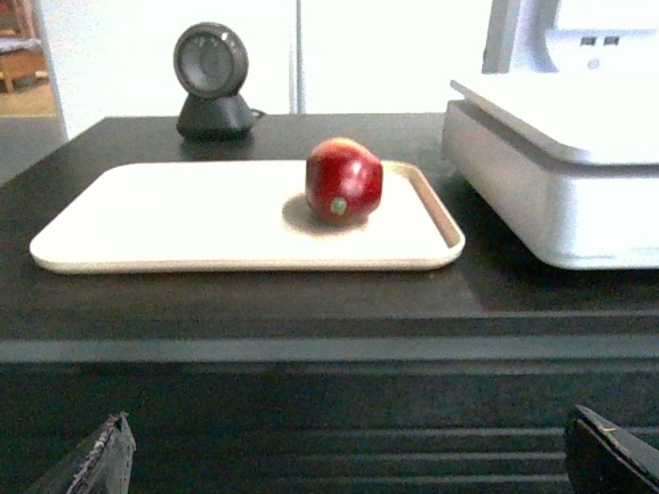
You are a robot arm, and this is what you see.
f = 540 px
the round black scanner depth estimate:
26.7 inches
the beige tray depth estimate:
17.5 inches
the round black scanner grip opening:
3.3 inches
